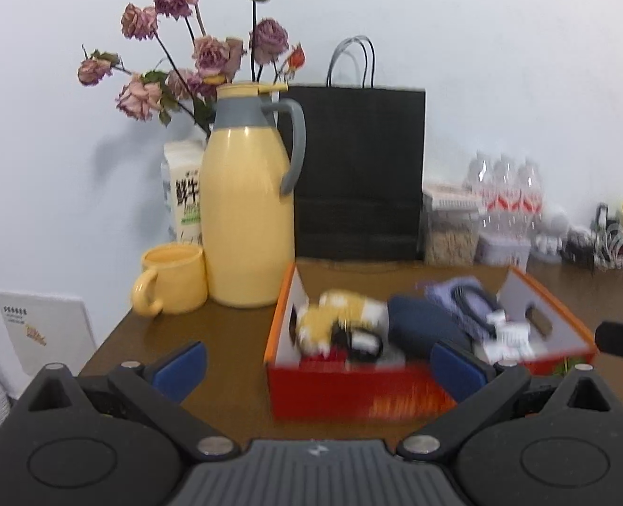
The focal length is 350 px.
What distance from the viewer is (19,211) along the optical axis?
0.729 metres

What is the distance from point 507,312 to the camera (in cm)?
44.9

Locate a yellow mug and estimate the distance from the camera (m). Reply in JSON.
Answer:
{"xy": [171, 286], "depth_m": 0.465}

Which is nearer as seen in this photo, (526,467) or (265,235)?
(526,467)

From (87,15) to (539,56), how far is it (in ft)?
3.476

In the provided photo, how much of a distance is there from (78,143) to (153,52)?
0.280 m

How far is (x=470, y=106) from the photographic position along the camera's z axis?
64.3 cm

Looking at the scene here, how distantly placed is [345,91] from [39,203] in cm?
80.7

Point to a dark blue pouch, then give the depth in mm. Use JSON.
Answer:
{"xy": [421, 323], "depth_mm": 269}

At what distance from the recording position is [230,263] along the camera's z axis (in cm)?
48.4

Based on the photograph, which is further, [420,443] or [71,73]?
[71,73]

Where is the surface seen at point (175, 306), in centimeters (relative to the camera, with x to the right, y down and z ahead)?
(-19.5, 7.7, 47.7)

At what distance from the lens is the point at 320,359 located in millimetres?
332

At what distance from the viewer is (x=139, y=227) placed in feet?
2.431

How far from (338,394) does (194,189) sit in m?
0.403

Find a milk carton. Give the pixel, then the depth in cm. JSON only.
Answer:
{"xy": [185, 191], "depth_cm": 53.5}

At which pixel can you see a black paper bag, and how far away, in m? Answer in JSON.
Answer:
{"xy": [360, 172], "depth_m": 0.592}

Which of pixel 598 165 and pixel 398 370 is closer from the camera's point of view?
pixel 398 370

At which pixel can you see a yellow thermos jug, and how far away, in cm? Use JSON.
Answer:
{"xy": [246, 215], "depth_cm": 46.3}

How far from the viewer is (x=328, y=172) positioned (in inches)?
23.47

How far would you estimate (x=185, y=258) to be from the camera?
525 millimetres

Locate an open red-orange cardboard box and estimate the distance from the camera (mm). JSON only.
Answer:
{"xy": [350, 394], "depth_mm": 274}

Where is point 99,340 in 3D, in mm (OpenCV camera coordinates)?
(-605, 246, 853)
